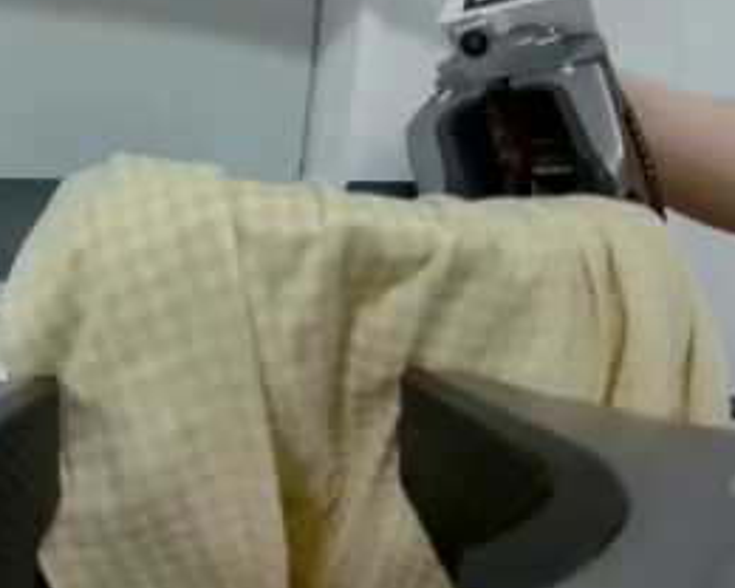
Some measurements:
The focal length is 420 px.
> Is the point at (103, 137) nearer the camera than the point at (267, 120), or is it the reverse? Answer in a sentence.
The point at (103, 137) is in front.
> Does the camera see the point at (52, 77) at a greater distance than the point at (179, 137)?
no
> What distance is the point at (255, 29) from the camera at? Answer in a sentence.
The point at (255, 29) sits about 1.167 m away.
